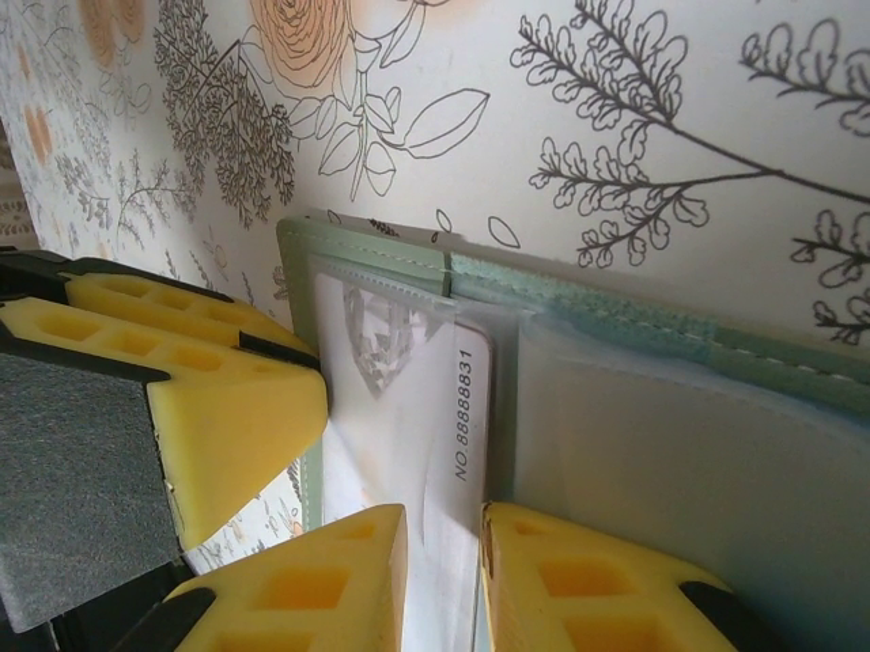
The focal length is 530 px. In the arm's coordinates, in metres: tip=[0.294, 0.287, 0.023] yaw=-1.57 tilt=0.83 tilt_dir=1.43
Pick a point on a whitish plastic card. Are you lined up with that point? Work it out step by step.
Whitish plastic card: at (408, 394)
Going straight down, the gripper lands at: (456, 520)
Gap right in the picture ≈ -0.013 m
Gap up in the picture ≈ 0.020 m
Picture right, in the arm's axes = (cos(yaw), sin(yaw)) = (cos(-1.57), sin(-1.57)) = (0.001, -1.000)
Picture up, in the arm's axes = (-sin(yaw), cos(yaw)) = (1.000, 0.001)
Move = gap right × picture right + gap up × picture up = -0.013 × (0.001, -1.000) + 0.020 × (1.000, 0.001) = (0.020, 0.013) m
Target = tip + move = (0.294, 0.287) + (0.020, 0.013) = (0.314, 0.300) m
Length of the move = √(0.020² + 0.013²) = 0.024 m
Lined up (within 0.02 m)? 0.024 ≥ 0.02, so no
